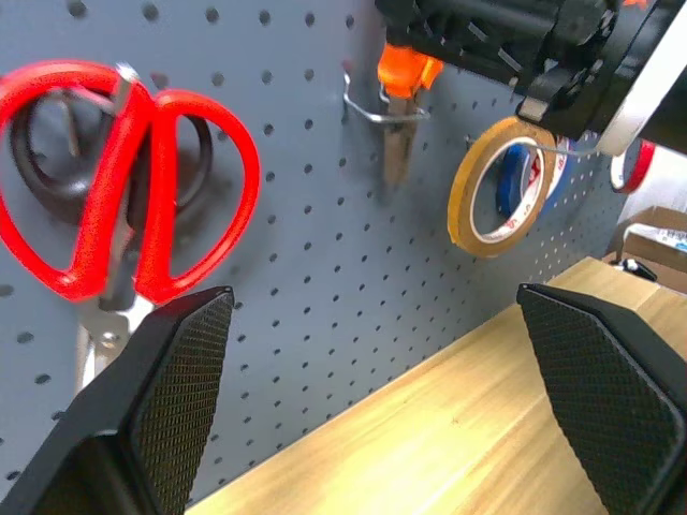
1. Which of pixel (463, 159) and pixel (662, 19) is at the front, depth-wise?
Pixel (662, 19) sits closer.
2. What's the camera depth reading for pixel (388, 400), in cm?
37.1 cm or so.
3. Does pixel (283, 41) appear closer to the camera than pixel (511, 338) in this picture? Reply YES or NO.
YES
